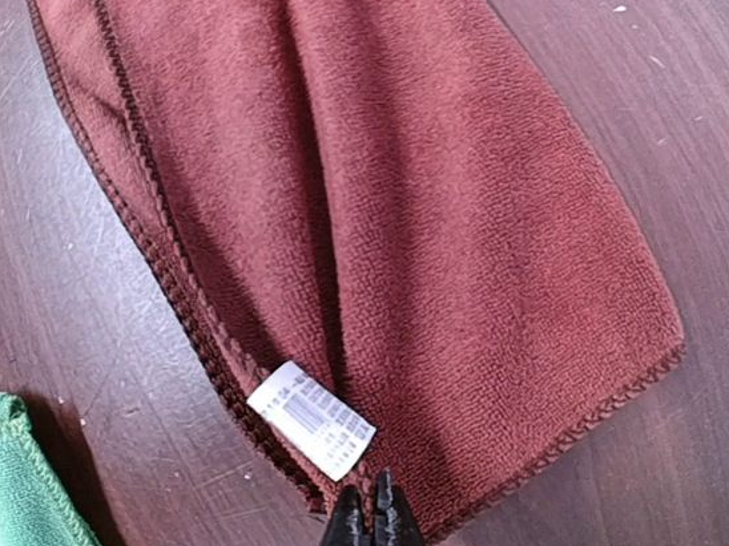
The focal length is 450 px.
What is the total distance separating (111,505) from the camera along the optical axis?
13.1 cm

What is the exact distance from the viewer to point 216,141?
0.128m

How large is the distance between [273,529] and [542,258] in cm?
12.0

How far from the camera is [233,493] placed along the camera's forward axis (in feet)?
0.426

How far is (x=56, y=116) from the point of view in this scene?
136 mm

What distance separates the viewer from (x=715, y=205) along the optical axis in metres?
0.125

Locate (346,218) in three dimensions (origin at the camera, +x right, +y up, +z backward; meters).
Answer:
(-0.005, 0.015, -0.125)

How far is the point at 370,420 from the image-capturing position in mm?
121

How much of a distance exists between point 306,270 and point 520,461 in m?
0.085

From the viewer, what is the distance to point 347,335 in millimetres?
124

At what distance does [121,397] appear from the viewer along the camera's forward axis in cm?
13.2

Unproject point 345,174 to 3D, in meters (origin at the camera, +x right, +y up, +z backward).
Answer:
(-0.005, 0.028, -0.125)

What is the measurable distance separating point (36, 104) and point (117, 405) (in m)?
0.120

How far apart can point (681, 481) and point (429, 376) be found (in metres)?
0.107

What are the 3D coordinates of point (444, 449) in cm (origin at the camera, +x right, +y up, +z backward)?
(2.3, -5.1, -12.3)

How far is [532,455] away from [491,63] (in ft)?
0.399

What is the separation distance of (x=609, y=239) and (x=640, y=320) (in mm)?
28

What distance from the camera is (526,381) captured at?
124 mm
